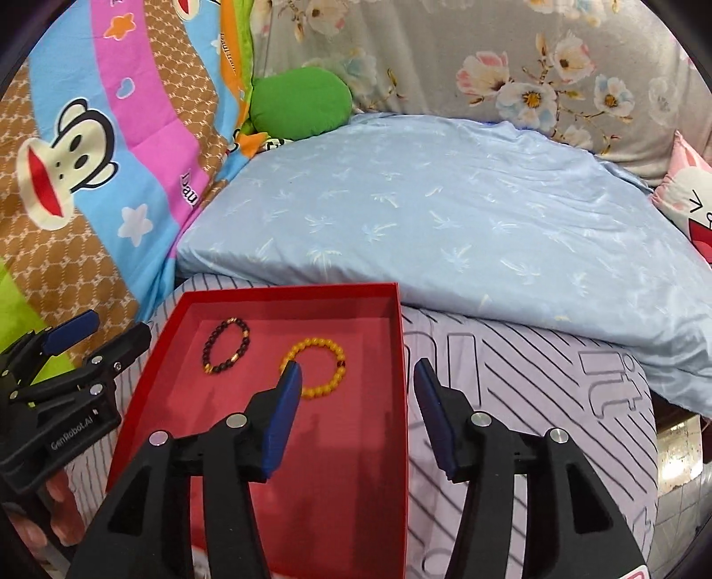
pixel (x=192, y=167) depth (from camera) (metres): 0.392
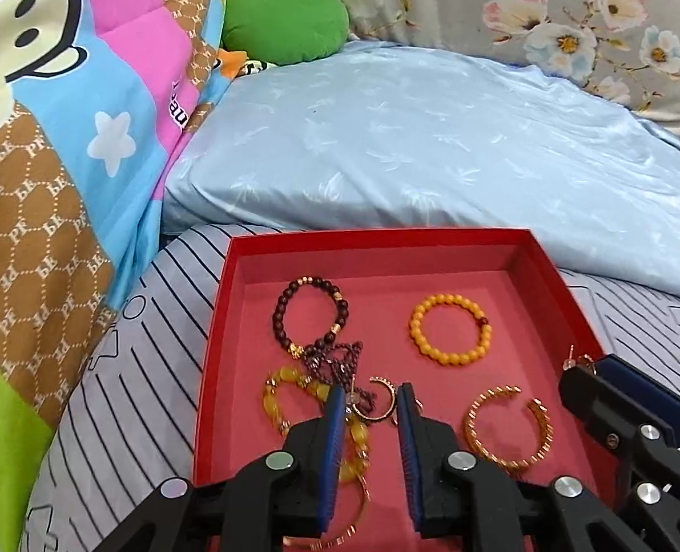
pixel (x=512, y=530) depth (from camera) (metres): 0.047
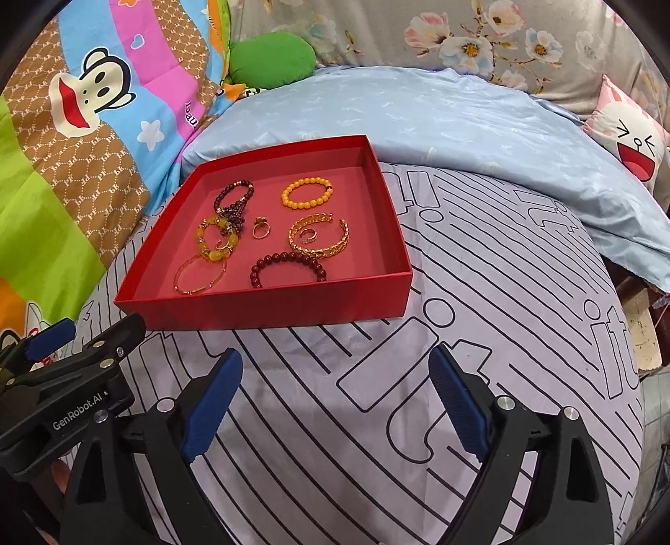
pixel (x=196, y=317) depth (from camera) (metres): 0.178
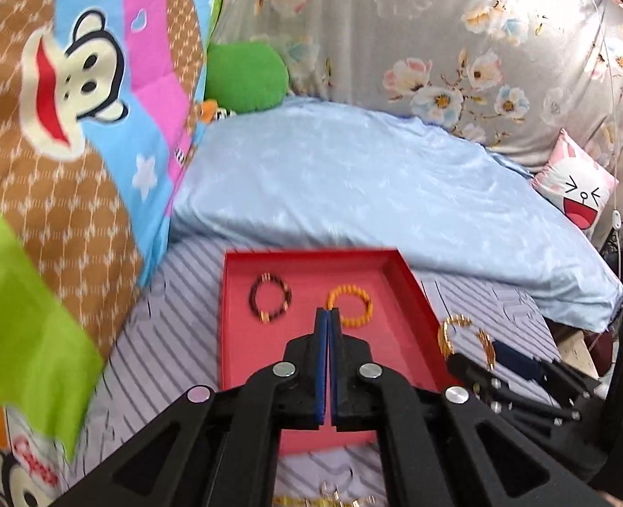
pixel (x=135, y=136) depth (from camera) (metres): 0.298
